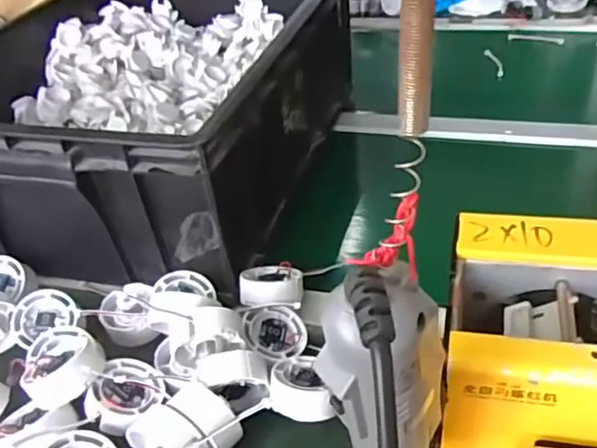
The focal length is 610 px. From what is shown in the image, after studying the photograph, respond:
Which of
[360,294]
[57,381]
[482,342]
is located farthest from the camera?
[57,381]

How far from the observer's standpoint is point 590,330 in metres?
0.362

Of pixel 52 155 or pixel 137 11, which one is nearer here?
pixel 52 155

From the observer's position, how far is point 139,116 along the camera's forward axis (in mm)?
698

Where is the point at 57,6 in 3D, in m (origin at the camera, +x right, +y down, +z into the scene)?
(-0.300, -0.269, 0.803)

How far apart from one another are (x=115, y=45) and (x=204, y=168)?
0.381 m

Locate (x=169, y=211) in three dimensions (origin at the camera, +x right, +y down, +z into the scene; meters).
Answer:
(-0.104, -0.009, 0.502)

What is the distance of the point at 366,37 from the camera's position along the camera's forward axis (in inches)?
46.76

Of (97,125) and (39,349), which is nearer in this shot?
(39,349)

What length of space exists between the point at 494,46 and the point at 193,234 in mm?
720

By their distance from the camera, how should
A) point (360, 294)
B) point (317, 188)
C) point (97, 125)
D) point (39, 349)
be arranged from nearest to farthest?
point (360, 294) → point (39, 349) → point (97, 125) → point (317, 188)

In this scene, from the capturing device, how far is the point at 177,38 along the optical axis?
2.618 ft

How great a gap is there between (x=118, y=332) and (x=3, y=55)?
0.401 m

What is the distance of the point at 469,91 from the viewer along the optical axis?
3.549 ft

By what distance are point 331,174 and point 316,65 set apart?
0.147 meters

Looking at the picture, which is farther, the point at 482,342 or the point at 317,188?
the point at 317,188

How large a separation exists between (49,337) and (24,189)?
0.516ft

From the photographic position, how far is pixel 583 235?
0.345m

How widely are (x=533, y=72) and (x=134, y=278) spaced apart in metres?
0.840

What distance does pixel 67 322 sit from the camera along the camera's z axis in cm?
51.6

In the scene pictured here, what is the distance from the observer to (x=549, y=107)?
1.111 metres

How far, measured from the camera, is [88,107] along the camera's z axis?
70.7cm

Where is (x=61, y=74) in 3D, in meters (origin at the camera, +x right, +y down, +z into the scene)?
(-0.268, -0.167, 0.723)
